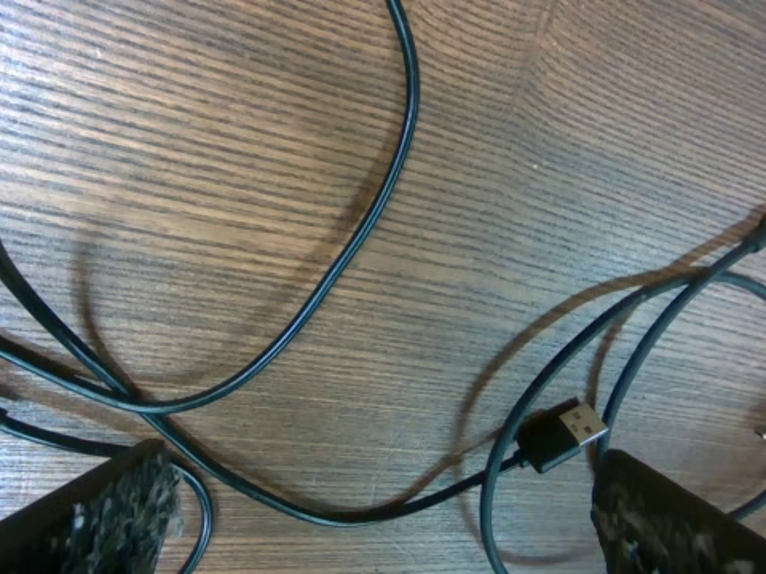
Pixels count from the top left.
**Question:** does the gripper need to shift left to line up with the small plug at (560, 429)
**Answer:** no

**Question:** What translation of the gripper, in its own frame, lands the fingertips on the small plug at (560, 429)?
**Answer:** right by 5.8 centimetres / down by 4.7 centimetres / forward by 6.4 centimetres

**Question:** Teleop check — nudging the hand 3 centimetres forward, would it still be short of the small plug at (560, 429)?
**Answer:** yes

